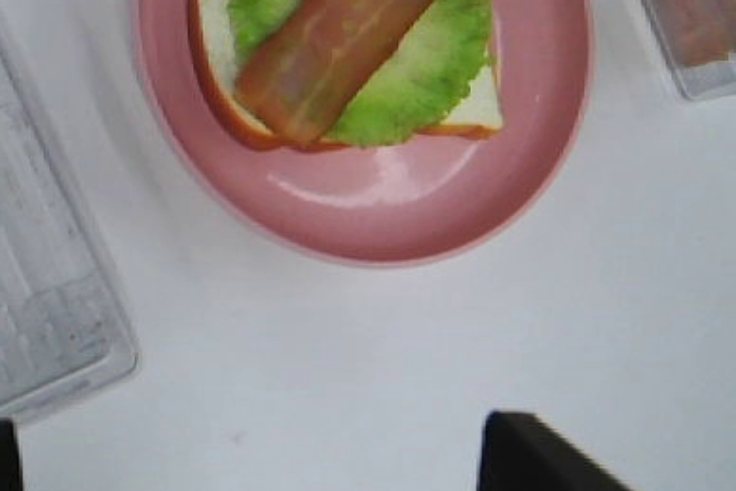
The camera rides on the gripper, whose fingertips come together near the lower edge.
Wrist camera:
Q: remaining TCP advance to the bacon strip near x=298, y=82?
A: The bacon strip near x=298, y=82: 28.2 cm.
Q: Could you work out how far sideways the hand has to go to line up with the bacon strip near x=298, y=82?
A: Just about 2.6 cm right.
